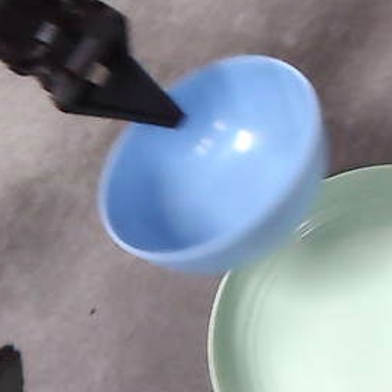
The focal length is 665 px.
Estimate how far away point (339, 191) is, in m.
0.430
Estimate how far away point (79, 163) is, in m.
0.569
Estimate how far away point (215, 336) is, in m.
0.401
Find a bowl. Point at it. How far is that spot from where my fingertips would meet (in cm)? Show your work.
Where the fingertips would meet: pixel (271, 365), depth ≈ 12.3 cm
Bowl: pixel (209, 161), depth ≈ 42.4 cm
Forward = object depth - fingertip depth = 42.4 - 12.3 = 30.1 cm
Right of the fingertips ≈ -3.7 cm
Down from the fingertips ≈ -5.7 cm
Distance = sqrt(forward^2 + right^2 + down^2) = sqrt(30.1^2 + (-3.7)^2 + (-5.7)^2) = 30.9 cm
